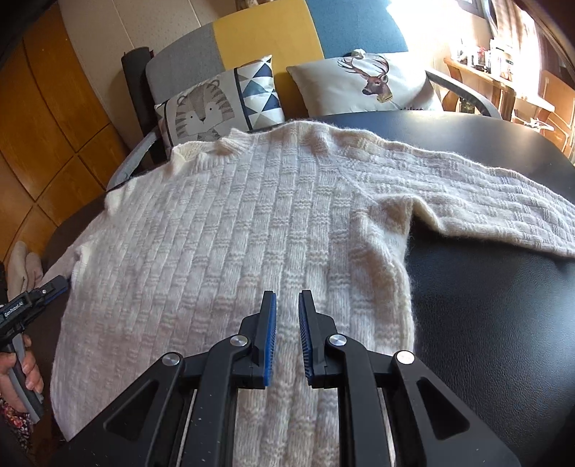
proximity winner the deer cushion at column 374, row 82 vs the spot at pixel column 262, row 238 - the spot at pixel column 262, row 238
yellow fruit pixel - not in view
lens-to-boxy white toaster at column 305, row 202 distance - not in this picture
